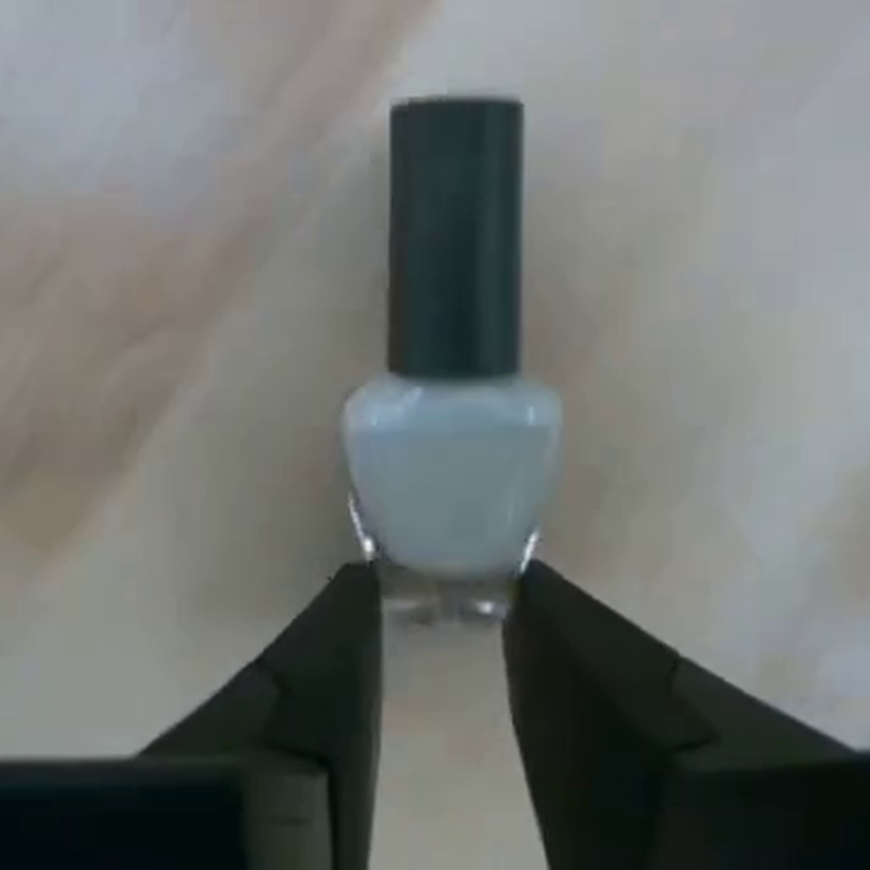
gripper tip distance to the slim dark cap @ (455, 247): 4.6 centimeters
